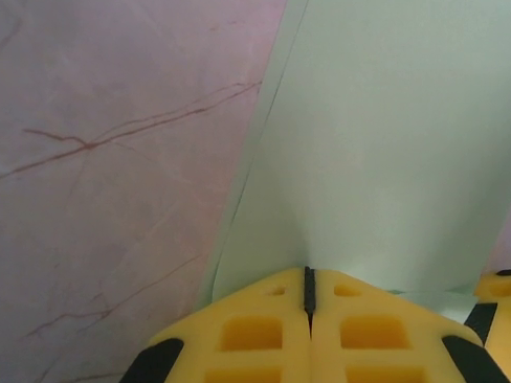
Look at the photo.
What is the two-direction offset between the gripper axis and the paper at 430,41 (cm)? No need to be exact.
right by 3 cm, then up by 5 cm

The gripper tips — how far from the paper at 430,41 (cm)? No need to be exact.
approx. 6 cm

